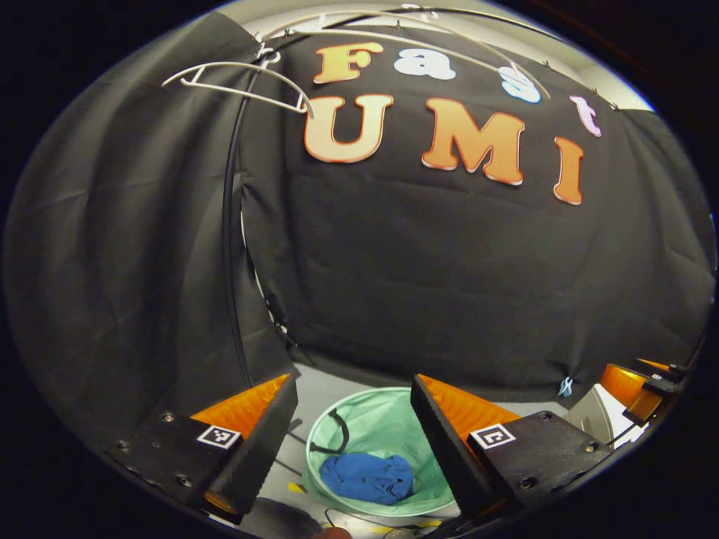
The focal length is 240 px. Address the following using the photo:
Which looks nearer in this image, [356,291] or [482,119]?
[482,119]

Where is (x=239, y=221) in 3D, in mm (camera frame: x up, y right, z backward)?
(207, -450, -801)

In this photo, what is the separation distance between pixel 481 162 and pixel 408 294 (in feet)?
1.90

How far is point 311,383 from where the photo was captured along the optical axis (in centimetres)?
98.9

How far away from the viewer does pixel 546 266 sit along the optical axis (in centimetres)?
62.6

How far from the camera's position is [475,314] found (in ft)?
2.59

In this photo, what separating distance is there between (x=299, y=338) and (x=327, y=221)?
2.087 ft

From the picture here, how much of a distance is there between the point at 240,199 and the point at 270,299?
47.6 cm

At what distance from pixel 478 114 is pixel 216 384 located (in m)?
1.47

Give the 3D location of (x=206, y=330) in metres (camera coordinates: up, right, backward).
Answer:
(-0.250, -0.554, -0.713)

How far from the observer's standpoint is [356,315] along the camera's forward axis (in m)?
0.93

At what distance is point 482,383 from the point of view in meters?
0.87

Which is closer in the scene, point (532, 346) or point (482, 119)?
point (482, 119)

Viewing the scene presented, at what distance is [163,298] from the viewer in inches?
21.09

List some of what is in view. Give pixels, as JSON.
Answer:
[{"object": "green hamper", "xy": [370, 423]}, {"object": "hanger", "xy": [238, 78]}, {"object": "blue clothes", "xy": [365, 477]}]

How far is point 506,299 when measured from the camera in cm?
72.4

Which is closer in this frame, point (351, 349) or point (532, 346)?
point (532, 346)

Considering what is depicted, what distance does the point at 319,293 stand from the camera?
3.129 ft
